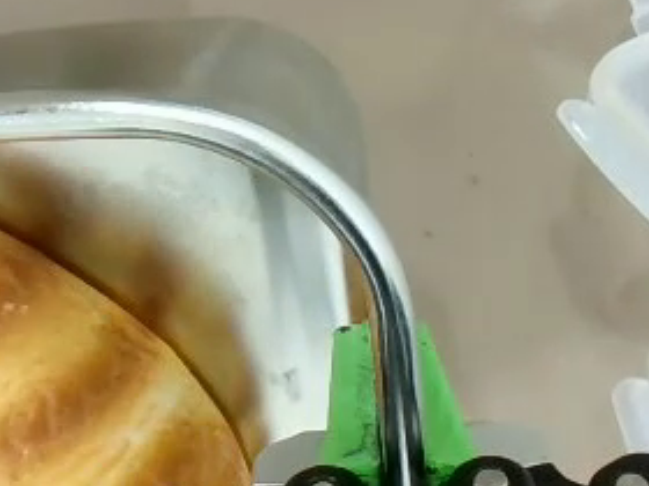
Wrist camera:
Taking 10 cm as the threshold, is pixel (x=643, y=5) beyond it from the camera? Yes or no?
yes
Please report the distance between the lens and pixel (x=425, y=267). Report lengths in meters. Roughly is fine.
0.31 m
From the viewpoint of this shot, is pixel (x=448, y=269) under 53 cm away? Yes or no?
yes
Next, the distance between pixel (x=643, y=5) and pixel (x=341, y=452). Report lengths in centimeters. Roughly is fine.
22 cm
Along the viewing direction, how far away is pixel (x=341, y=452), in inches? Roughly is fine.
5 in
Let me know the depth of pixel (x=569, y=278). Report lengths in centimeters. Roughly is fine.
31 cm
